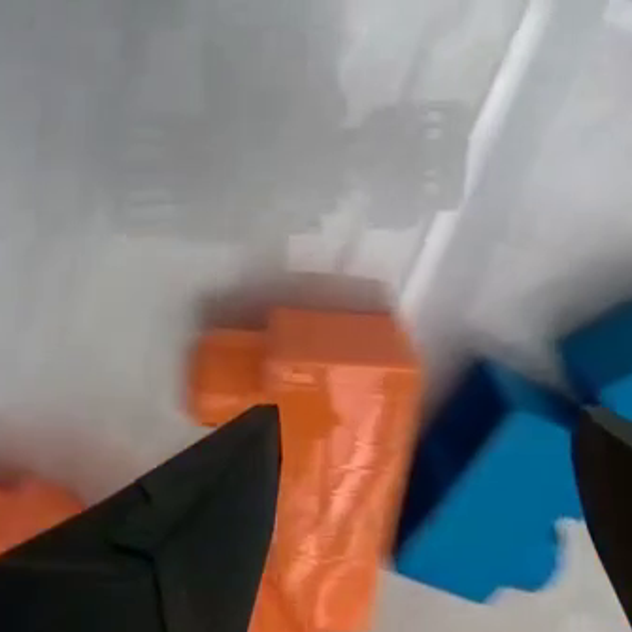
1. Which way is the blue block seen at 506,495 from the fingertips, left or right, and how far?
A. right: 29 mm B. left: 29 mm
A
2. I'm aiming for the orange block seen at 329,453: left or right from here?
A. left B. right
A
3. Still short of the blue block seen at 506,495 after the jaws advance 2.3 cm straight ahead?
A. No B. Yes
B
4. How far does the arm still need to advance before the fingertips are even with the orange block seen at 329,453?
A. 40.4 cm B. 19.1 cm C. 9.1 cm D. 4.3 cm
D
